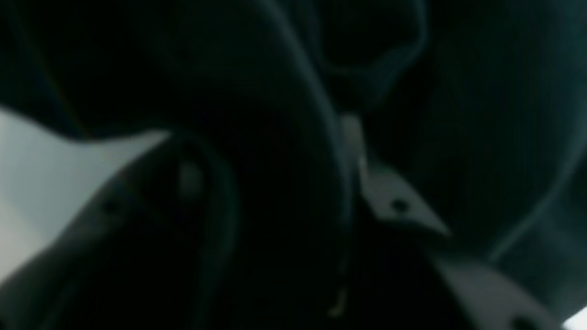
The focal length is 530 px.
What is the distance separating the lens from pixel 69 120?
0.313 ft

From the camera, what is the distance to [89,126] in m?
0.097

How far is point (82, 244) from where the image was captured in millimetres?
76

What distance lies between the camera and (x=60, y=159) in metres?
0.095

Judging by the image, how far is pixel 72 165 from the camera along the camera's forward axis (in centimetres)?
9.6

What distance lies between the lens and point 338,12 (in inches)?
4.54

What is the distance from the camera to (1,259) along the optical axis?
98mm

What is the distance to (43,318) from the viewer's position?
0.063 meters

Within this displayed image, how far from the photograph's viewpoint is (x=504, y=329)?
0.063 metres
